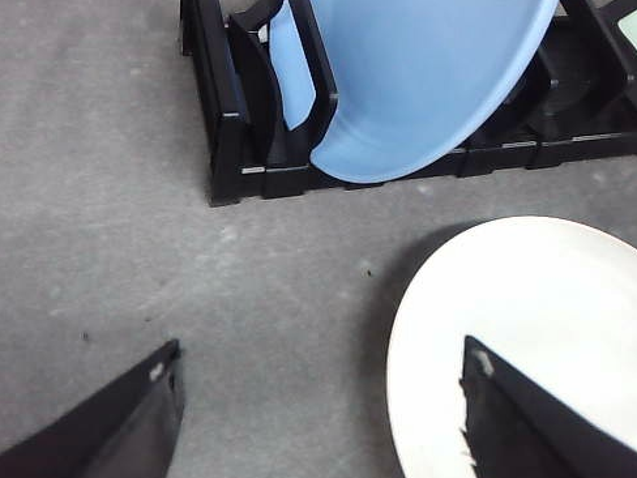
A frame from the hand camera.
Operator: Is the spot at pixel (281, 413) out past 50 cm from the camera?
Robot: No.
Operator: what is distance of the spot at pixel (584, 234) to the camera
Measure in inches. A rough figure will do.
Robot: 13 in.
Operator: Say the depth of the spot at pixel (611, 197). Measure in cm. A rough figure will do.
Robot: 39 cm.
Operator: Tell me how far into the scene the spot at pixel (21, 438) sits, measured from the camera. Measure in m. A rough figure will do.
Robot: 0.26 m.
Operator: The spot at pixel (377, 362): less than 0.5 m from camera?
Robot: Yes.
